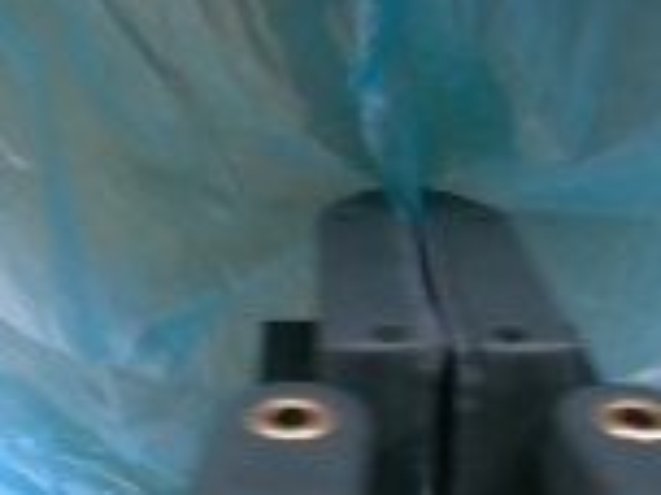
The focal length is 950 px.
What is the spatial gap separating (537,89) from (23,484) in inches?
5.45

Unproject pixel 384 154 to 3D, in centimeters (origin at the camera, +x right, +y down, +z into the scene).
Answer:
(0.6, -1.0, 10.5)

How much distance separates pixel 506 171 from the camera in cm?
10.6

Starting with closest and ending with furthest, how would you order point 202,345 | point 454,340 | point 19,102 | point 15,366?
1. point 454,340
2. point 19,102
3. point 202,345
4. point 15,366

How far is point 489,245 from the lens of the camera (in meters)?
0.097

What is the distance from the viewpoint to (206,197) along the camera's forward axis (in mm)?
116

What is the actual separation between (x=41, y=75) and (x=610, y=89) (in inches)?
2.43

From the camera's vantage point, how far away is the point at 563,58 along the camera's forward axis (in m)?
0.097

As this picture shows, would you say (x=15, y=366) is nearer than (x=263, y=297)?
No

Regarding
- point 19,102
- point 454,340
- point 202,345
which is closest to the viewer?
point 454,340

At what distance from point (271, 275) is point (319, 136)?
0.089 feet

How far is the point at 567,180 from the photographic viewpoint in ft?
0.351

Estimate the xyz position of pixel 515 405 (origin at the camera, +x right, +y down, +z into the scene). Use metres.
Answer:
(0.016, 0.014, 0.081)

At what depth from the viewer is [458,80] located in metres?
0.098

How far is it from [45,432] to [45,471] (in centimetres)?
1.3

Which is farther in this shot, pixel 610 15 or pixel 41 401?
pixel 41 401

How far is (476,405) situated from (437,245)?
2.2cm

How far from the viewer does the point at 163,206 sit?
119 millimetres

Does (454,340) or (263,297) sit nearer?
(454,340)

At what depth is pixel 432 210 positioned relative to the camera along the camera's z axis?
0.347ft

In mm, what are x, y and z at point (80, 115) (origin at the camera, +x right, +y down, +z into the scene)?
(-29, -15, 109)

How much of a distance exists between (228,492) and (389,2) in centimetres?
5.1

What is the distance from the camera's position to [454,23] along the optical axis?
0.094 meters
